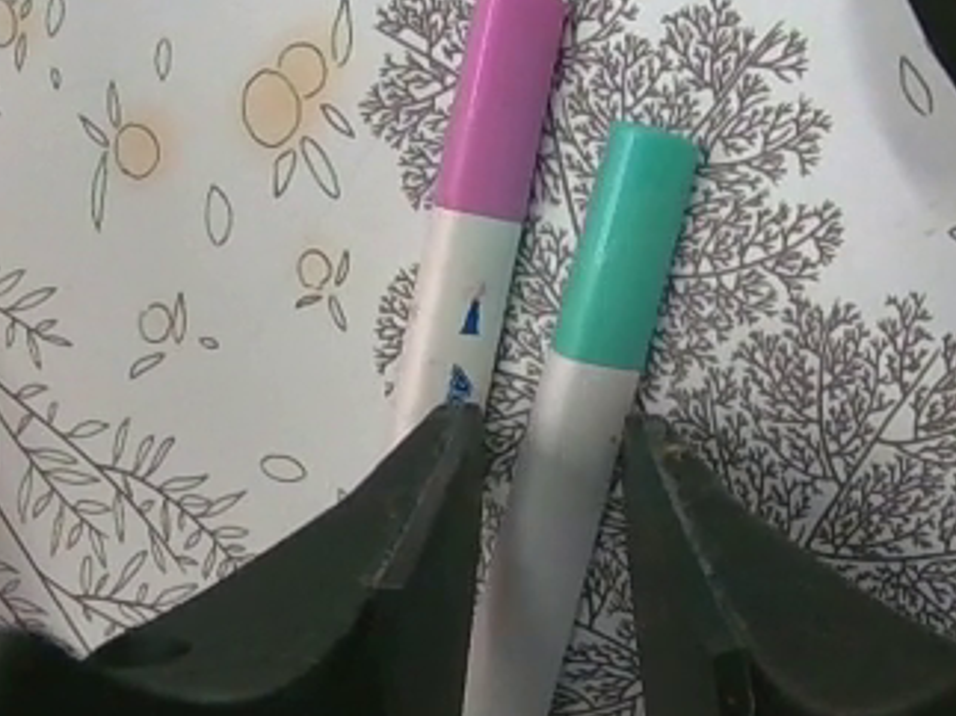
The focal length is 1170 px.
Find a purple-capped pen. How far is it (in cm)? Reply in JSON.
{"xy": [501, 90], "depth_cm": 14.9}
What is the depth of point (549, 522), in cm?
15.2
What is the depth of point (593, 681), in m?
0.156
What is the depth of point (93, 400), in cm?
18.0
